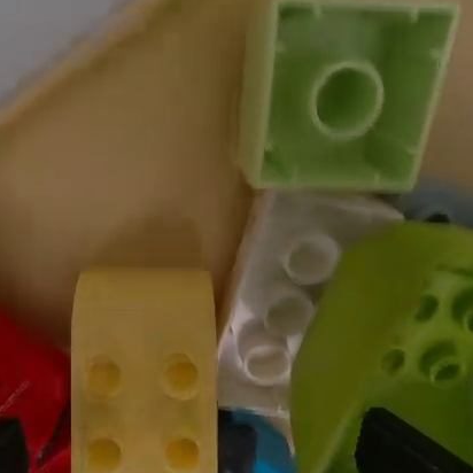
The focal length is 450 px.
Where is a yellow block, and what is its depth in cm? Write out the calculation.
Location: (144, 404)
Edge pixels: (71, 377), (216, 377)
Size in the image = 216 - 71 = 145 px
Real size ~ 3.3 cm
Distance from the camera = focal length * real size / size in the image = 450 * 3.3 / 145 = 10.2 cm
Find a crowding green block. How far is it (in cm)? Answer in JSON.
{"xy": [349, 328], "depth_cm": 10.0}
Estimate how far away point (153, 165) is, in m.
0.110
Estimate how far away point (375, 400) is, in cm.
10.5
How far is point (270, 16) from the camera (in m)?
0.077
